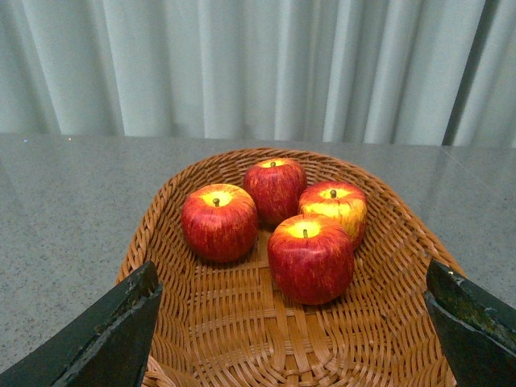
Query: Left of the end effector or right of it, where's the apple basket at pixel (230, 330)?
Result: left
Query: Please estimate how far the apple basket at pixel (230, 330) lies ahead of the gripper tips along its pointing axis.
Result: 3.4in
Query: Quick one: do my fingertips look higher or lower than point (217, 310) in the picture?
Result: higher
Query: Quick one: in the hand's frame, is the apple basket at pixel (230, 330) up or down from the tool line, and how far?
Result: down by 5.6in
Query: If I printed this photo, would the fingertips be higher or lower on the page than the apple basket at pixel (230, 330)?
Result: higher
